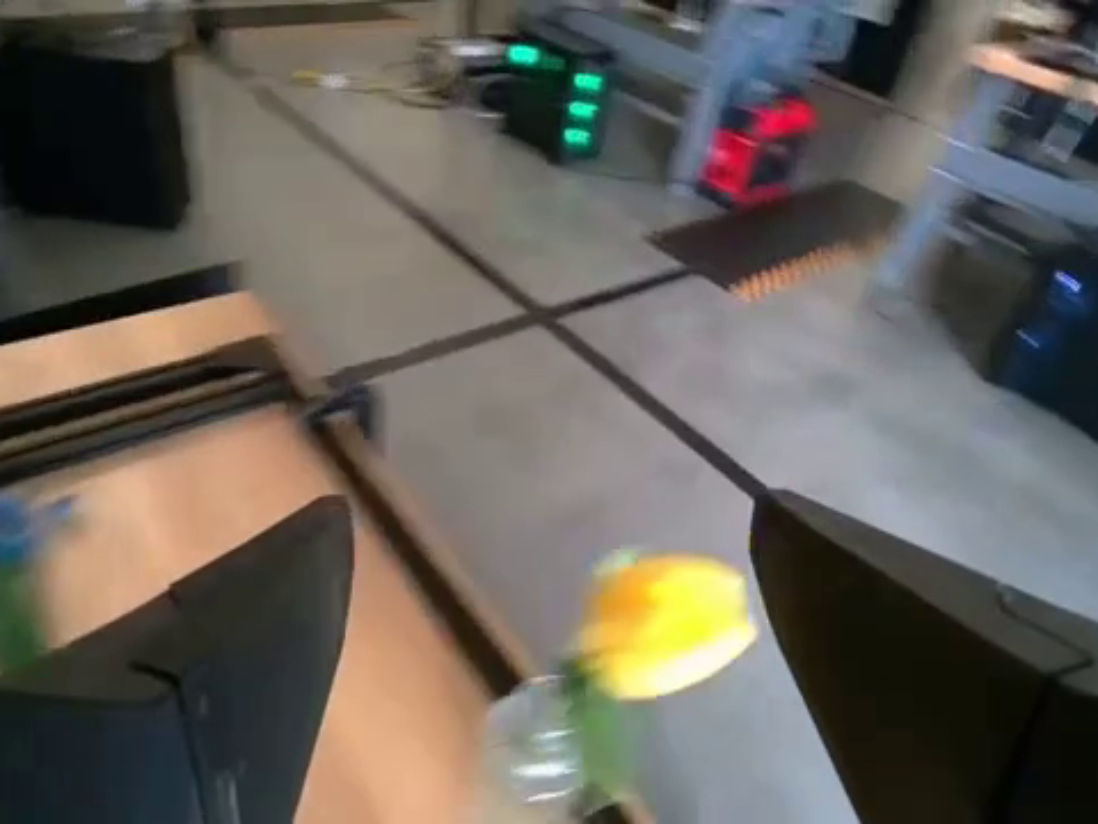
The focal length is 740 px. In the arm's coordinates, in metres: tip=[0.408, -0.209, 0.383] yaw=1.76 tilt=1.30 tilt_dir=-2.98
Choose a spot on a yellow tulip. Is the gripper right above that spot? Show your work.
Yellow tulip: at (669, 630)
Spot straight below the gripper: below the picture
Gap right in the picture ≈ 0.044 m
Gap up in the picture ≈ 0.034 m
Picture right, in the arm's axes = (cos(yaw), sin(yaw)) = (cos(1.76), sin(1.76)) = (-0.188, 0.982)
Picture up, in the arm's axes = (-sin(yaw), cos(yaw)) = (-0.982, -0.188)
Move = gap right · picture right + gap up · picture up = 0.044 · (-0.188, 0.982) + 0.034 · (-0.982, -0.188) = (-0.042, 0.037) m
Target = tip + move = (0.408, -0.209) + (-0.042, 0.037) = (0.366, -0.172) m
Length of the move = √((-0.042)² + 0.037²) = 0.056 m
Lined up (within 0.02 m)? 0.056 ≥ 0.02, so no
